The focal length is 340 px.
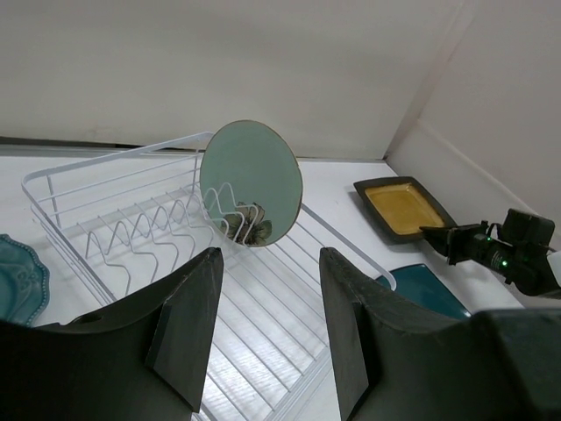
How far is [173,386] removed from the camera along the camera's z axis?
3.35 inches

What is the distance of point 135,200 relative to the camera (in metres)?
0.581

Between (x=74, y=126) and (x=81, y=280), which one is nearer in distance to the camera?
(x=81, y=280)

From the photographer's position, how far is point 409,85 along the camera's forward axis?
915 millimetres

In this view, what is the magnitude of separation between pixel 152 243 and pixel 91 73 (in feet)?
1.006

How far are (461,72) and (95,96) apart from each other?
84.1 cm

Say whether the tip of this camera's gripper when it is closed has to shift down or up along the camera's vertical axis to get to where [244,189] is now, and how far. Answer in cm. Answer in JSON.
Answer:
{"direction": "up", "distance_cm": 5.8}

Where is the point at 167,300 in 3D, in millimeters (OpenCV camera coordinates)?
(-29, 22, 87)

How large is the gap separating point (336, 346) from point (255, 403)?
0.356m

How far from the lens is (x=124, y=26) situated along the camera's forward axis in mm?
541

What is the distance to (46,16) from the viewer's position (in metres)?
0.492

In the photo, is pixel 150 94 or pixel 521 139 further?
pixel 521 139

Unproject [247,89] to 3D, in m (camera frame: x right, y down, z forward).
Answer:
(-0.074, -0.264, 0.714)

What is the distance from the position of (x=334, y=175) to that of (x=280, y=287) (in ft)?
1.340

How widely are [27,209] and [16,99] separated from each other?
0.193 m

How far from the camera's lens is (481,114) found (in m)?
0.832

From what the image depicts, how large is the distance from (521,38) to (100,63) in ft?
2.793

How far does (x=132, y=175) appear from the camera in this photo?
2.044ft

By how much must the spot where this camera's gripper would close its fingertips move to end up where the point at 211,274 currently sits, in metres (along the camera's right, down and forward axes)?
(-0.021, 0.006, -0.020)

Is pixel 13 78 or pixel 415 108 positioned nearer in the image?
pixel 13 78

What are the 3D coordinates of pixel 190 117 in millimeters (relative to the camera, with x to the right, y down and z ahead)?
(-190, -200, 703)

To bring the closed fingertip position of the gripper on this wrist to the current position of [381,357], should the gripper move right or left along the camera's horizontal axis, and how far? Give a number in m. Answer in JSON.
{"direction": "right", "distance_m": 0.023}

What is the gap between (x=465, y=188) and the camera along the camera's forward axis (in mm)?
885

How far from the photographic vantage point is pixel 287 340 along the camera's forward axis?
0.484m

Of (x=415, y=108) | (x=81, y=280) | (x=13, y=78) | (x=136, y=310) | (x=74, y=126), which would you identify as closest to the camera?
(x=136, y=310)

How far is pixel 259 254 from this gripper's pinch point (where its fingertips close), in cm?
44.1

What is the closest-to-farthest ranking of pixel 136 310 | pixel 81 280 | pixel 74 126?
pixel 136 310, pixel 81 280, pixel 74 126
